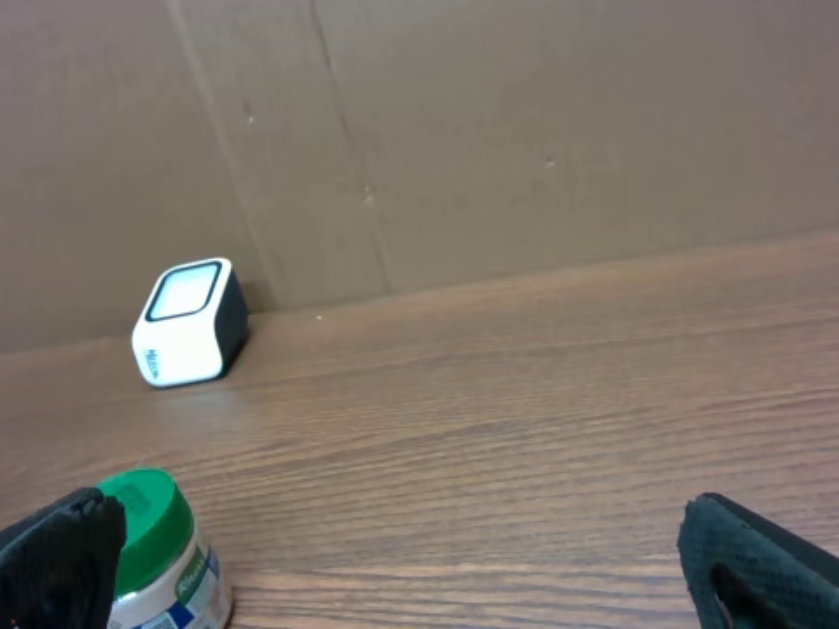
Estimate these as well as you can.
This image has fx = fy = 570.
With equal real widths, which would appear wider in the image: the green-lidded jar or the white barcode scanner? The green-lidded jar.
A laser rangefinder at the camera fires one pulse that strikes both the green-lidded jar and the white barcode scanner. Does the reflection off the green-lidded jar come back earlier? Yes.
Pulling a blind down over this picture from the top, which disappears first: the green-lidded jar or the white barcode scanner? The white barcode scanner.
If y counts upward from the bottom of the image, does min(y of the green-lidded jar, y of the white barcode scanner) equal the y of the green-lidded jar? Yes.
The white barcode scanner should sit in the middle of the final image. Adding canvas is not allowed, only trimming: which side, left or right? Right.
